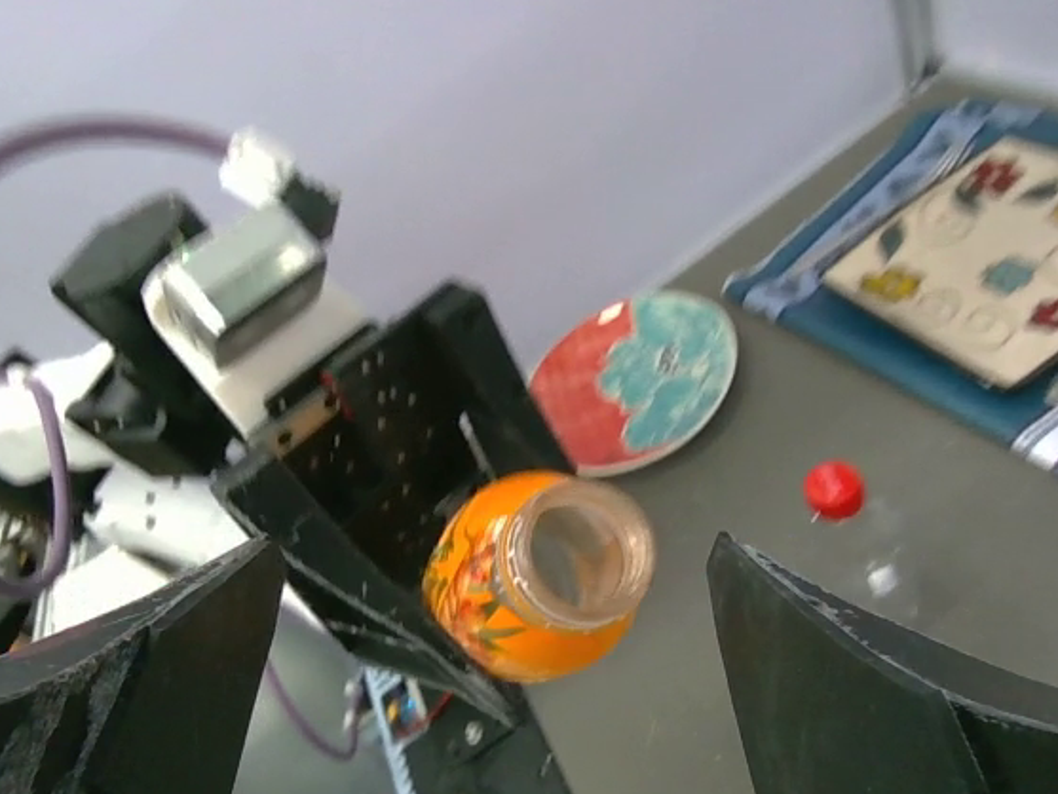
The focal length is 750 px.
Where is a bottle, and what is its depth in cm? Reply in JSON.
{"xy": [863, 532], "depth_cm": 40.8}
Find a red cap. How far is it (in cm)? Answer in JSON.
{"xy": [832, 485], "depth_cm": 39.4}
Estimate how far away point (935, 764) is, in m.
0.072
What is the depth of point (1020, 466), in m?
0.510
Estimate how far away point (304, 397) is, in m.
0.250
